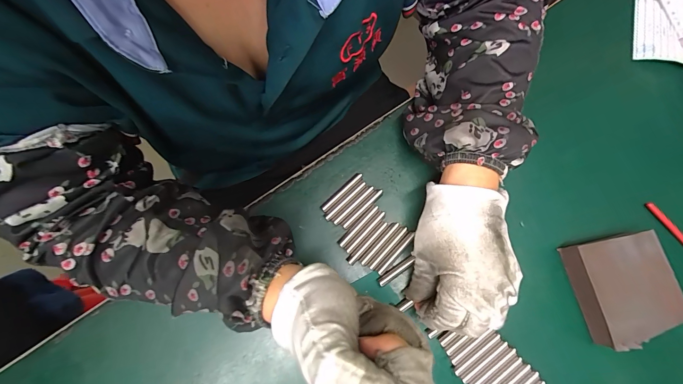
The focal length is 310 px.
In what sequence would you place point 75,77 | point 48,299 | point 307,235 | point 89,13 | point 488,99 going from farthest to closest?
1. point 48,299
2. point 307,235
3. point 488,99
4. point 75,77
5. point 89,13

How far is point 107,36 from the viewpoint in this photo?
144 millimetres

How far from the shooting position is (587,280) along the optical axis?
25.2 centimetres

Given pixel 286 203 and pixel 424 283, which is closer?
pixel 424 283

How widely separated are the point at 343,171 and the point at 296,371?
0.573 feet

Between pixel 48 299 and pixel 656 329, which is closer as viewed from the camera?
pixel 656 329

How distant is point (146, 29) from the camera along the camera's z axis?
0.158m

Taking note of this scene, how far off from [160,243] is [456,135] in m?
0.213

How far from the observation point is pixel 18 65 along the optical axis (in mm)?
147

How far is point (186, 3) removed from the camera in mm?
175

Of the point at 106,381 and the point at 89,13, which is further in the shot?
the point at 106,381

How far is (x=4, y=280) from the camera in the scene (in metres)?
0.503

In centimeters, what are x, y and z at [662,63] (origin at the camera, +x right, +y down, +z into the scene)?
(33.8, -13.5, 32.3)

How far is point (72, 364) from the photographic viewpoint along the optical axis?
0.811ft

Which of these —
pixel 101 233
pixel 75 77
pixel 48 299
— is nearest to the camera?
pixel 75 77

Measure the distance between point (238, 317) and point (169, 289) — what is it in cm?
4.9

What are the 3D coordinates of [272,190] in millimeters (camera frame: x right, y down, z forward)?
(-64, -1, 285)

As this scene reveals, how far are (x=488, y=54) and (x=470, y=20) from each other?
38mm

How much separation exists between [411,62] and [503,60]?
85.5 cm

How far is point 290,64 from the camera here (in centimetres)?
20.9

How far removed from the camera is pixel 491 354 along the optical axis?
251 mm

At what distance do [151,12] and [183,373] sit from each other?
0.257 meters

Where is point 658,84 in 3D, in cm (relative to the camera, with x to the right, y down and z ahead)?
(33.7, -11.5, 32.6)
